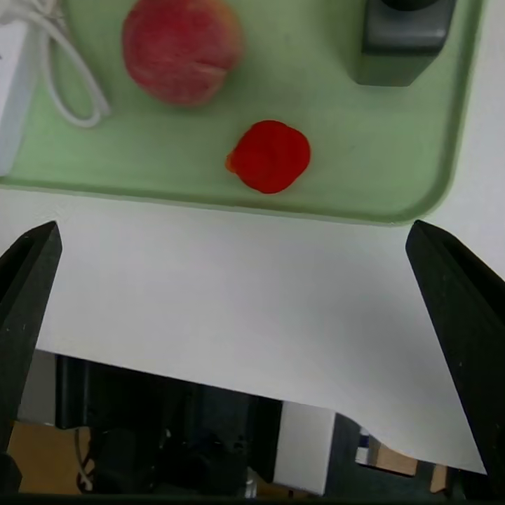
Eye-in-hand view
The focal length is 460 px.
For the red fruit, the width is 0.044 m.
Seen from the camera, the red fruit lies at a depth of 0.287 m.
